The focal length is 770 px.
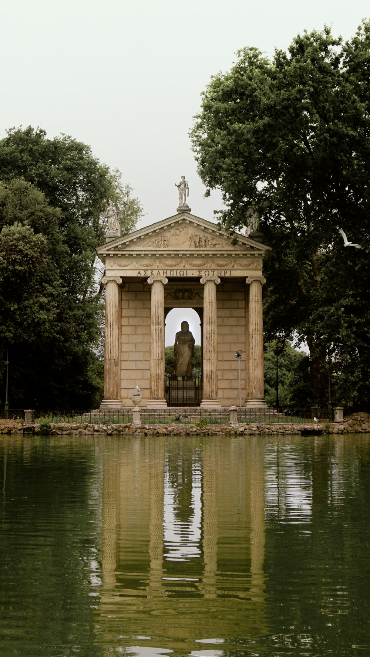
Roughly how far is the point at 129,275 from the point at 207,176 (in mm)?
8741

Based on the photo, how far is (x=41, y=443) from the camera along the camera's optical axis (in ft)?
103

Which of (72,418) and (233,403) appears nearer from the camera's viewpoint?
(72,418)

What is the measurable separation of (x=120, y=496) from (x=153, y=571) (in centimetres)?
595

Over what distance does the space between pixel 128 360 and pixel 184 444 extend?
25297 mm

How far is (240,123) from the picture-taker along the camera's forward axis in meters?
43.6

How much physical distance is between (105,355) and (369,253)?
20.2 meters

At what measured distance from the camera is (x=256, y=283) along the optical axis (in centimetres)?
5344

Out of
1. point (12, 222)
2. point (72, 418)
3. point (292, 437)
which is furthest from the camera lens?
point (12, 222)

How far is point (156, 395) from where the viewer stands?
172 feet

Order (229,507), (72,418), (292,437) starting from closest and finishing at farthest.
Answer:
(229,507)
(292,437)
(72,418)

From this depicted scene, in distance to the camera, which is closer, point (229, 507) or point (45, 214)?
point (229, 507)

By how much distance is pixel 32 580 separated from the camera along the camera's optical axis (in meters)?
7.95

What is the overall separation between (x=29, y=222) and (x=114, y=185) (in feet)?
69.3

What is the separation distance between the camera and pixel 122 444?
31391 mm

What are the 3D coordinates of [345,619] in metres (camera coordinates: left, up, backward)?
(-1.38, -2.50, -6.63)

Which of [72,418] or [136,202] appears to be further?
[136,202]

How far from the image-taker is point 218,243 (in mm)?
53406

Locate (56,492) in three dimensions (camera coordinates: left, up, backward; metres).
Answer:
(2.47, -3.16, -14.84)

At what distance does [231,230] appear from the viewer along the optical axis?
2003 inches

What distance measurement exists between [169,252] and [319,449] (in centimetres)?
2797

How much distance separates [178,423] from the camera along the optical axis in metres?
42.1

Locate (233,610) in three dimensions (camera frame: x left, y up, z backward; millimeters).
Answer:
(-431, -2518, -6898)
